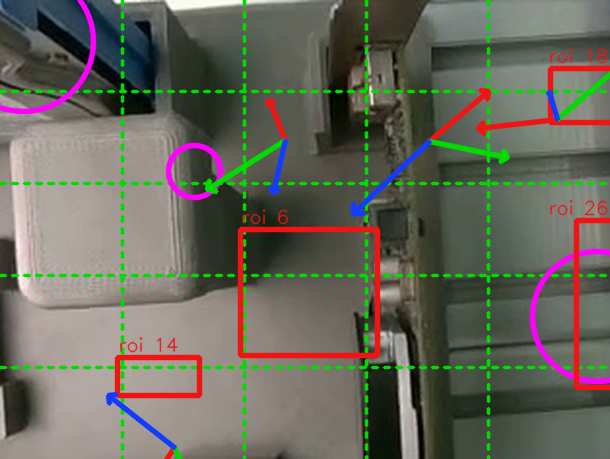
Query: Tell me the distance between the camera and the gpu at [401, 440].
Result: around 177 mm
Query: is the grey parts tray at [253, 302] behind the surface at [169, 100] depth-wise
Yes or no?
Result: yes
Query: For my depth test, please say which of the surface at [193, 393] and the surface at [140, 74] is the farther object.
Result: the surface at [193, 393]
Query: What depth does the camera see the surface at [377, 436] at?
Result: around 178 mm
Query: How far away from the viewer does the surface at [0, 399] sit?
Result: around 247 mm
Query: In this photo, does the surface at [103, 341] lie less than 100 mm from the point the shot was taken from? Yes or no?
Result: no
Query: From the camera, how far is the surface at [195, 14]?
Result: around 265 mm
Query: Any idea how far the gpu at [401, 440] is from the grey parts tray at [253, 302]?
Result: around 94 mm
